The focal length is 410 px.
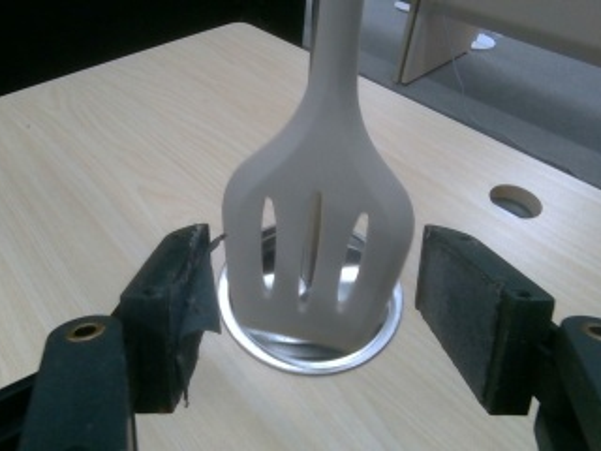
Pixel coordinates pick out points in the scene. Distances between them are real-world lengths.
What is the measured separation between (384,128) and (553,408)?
45.9 cm

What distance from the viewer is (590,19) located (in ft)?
4.416

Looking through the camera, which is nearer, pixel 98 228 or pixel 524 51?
pixel 98 228

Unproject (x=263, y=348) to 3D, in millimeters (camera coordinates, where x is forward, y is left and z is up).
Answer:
(294, 27, -89)

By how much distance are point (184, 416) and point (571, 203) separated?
0.412 m

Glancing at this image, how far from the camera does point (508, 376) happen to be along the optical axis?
0.074m

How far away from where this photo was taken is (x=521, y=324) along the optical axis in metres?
0.071

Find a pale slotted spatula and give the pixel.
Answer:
[316,245]

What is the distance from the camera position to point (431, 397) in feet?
0.926

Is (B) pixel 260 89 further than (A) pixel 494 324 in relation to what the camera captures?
Yes

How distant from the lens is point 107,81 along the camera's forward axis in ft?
1.790

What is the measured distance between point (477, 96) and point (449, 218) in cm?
170.7

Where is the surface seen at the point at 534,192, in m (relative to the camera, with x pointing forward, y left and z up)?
(0.433, -0.240, 0.034)

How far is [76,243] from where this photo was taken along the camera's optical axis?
35.4 centimetres

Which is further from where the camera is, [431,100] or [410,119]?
[431,100]

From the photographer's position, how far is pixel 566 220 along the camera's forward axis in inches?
16.13

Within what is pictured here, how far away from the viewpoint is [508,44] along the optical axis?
2254 mm

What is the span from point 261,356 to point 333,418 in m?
0.063
